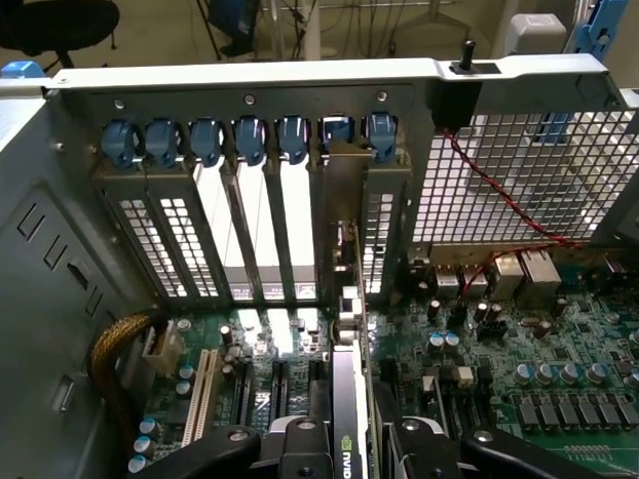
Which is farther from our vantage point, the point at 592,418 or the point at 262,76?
the point at 592,418

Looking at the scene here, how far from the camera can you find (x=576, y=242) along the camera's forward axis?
0.820 feet

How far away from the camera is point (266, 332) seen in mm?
252

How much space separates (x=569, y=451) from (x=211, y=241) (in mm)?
214

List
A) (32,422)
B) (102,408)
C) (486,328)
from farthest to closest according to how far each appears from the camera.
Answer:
(486,328)
(102,408)
(32,422)

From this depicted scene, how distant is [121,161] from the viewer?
18.7cm

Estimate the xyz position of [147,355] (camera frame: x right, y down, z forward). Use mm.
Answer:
(-94, 63, 218)

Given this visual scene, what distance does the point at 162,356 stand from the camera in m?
0.221

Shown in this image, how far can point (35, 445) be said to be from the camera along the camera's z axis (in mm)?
152

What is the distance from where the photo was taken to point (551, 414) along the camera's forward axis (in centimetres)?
20.8

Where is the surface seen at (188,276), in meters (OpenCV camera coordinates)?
(-0.078, 0.022, 0.241)

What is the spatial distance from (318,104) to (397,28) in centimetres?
288.3

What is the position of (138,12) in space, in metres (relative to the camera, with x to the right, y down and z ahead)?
(-1.381, -1.731, 3.067)

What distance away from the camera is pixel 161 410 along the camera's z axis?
0.722 feet

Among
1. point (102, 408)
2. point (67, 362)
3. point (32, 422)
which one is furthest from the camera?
point (102, 408)

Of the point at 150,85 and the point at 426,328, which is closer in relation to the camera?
the point at 150,85

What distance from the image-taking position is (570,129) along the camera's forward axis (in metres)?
0.189

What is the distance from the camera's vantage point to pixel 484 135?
0.630 feet

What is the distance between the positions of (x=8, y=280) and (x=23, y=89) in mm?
79

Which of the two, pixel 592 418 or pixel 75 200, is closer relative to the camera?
pixel 75 200

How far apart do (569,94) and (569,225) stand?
0.100 metres

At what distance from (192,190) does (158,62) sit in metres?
2.711

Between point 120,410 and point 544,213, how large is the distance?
0.832 feet
